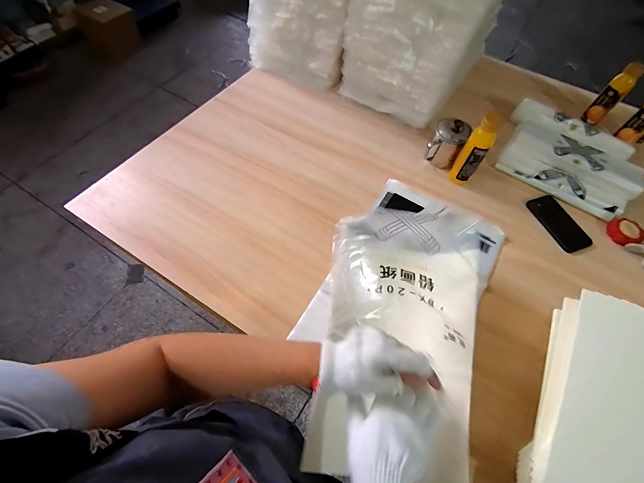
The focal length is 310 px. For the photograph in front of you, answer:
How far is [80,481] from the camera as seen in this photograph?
18.2 centimetres

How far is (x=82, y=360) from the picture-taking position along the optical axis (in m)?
0.288

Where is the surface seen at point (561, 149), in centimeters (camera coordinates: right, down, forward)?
(56.9, -21.8, 74.6)

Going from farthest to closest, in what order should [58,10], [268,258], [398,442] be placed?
[58,10] > [268,258] > [398,442]

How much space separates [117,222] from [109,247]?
0.989 metres

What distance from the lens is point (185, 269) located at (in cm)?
64.3

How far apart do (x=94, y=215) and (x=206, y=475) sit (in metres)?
0.642

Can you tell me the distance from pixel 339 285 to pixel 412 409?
0.207m

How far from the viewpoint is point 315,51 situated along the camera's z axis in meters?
0.843

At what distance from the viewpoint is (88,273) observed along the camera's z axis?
55.57 inches

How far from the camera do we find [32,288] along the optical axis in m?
1.325

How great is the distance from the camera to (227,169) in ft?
2.565

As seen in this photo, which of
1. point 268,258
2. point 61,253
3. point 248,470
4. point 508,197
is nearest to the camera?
point 248,470

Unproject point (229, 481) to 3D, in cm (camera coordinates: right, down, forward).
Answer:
(-7.8, 20.2, 26.4)

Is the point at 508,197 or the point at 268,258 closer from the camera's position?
the point at 268,258

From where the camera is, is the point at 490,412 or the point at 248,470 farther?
the point at 490,412

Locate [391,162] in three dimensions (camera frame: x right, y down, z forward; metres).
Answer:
(0.176, -0.202, 0.801)

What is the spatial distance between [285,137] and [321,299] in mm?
455

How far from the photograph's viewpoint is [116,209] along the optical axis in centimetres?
70.3

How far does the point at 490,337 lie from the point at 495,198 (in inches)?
13.63

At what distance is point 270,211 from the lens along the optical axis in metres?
0.733

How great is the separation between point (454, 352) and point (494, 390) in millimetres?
209

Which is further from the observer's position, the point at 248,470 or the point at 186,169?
the point at 186,169
